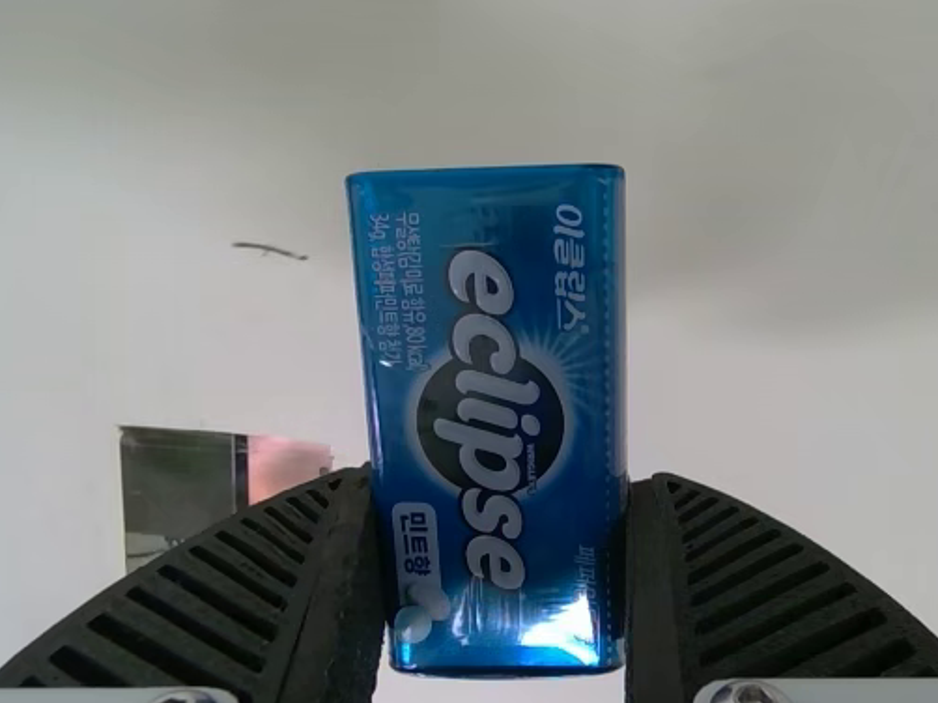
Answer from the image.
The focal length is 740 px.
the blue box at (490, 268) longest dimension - 71 millimeters
